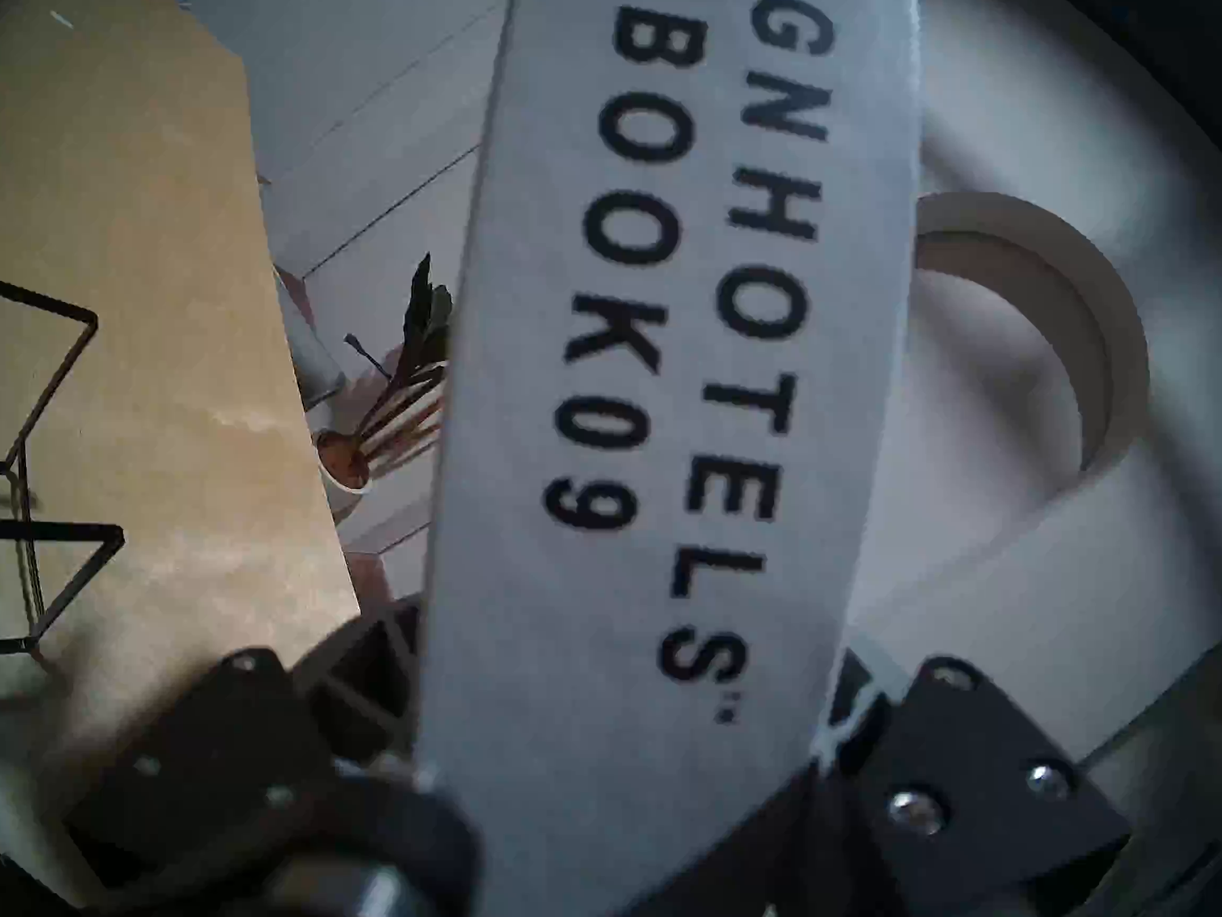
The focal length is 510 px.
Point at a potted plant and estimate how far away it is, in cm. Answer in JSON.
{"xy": [382, 442], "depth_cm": 139.7}
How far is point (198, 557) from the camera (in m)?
0.33
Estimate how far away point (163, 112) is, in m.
0.51
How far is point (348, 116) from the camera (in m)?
1.99
